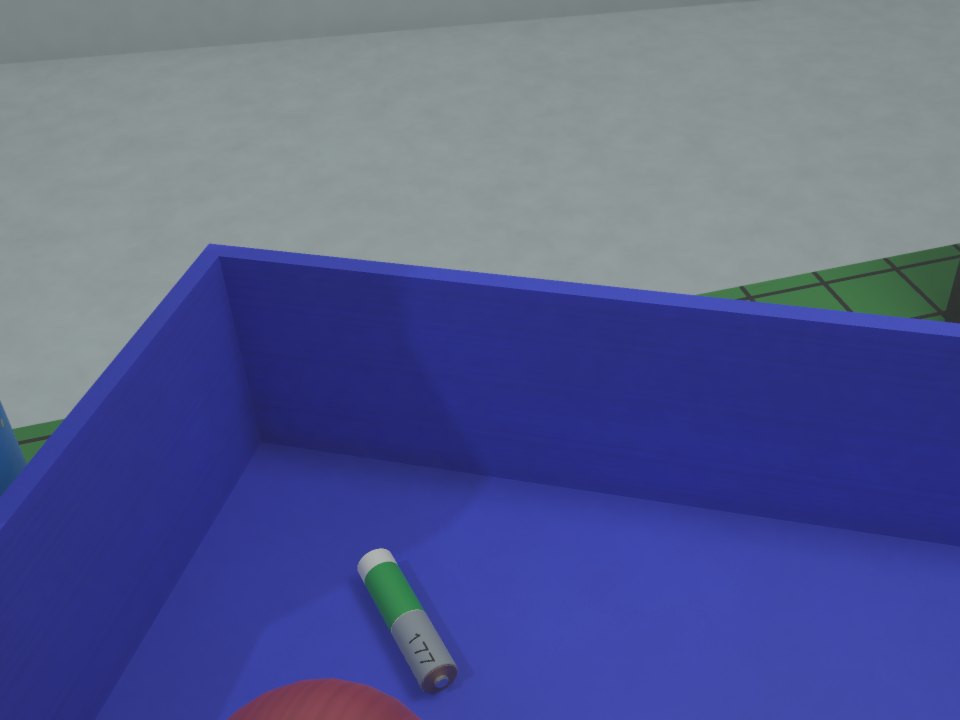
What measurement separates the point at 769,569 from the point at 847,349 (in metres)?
0.07

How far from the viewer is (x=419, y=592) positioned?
0.30 metres

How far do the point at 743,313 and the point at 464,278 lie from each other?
7.4 centimetres

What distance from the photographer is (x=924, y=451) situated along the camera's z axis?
291mm

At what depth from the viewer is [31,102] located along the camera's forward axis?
7.144 feet

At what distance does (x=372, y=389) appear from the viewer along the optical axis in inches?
12.91

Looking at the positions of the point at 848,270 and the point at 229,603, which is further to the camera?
the point at 848,270

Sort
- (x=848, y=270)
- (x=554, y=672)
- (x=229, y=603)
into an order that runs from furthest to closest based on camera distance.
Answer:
(x=848, y=270) → (x=229, y=603) → (x=554, y=672)

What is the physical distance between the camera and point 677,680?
278mm

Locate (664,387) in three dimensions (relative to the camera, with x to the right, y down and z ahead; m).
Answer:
(0.051, 0.008, 0.299)

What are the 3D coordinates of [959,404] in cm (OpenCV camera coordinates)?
(12.2, 1.1, 27.9)

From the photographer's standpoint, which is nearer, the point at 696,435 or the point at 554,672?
the point at 554,672

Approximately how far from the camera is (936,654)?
0.28 m

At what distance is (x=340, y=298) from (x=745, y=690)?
15.0 cm

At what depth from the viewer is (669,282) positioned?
1587 millimetres

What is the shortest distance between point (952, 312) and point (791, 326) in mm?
139

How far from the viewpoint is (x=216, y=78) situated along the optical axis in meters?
2.23

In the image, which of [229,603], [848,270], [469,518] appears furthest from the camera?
[848,270]

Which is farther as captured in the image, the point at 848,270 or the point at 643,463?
the point at 848,270

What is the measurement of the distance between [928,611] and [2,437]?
9.34 inches

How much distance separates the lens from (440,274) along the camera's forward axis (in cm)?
29.8

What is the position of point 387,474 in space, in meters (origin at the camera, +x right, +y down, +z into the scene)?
(-0.029, 0.036, 0.341)

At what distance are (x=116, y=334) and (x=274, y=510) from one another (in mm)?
1300
